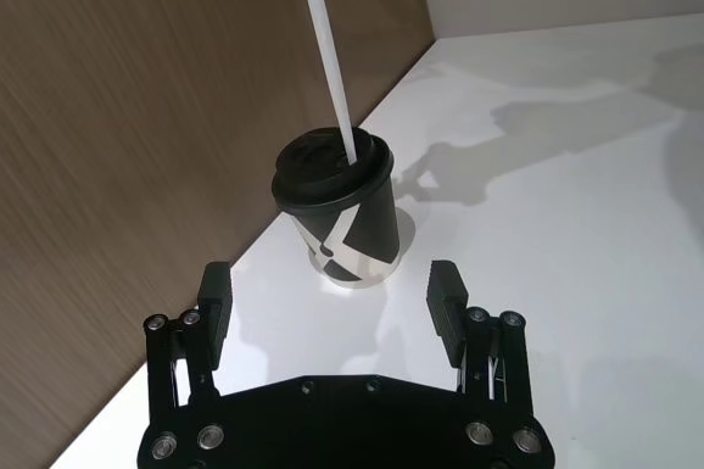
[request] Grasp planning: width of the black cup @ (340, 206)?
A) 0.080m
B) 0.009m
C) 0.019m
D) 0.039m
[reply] A) 0.080m
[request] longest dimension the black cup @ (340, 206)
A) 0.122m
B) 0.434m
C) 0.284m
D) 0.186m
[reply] A) 0.122m
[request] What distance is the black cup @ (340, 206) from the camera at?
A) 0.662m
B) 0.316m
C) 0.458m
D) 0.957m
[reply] B) 0.316m
